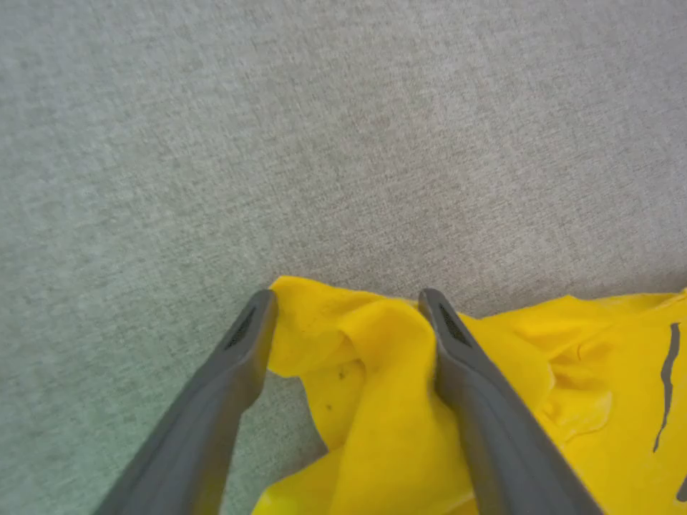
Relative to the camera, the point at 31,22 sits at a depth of nine centimetres.
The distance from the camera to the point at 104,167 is ten centimetres.
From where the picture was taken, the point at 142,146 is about ten centimetres away.
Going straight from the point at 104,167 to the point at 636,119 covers twenty-two centimetres.
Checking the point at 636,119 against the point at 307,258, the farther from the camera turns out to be the point at 636,119.
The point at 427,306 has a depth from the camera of ten centimetres.
